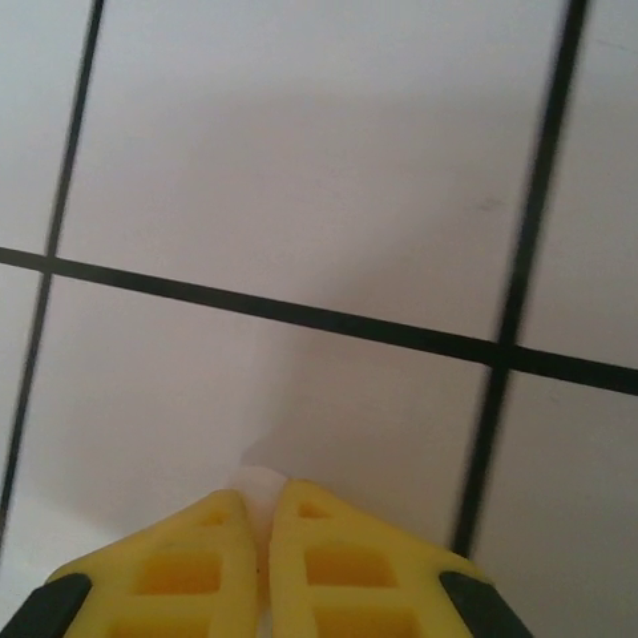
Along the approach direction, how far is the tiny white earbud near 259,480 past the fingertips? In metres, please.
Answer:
Along the gripper's pointing direction, the tiny white earbud near 259,480 lies ahead of the fingertips by 0.010 m.
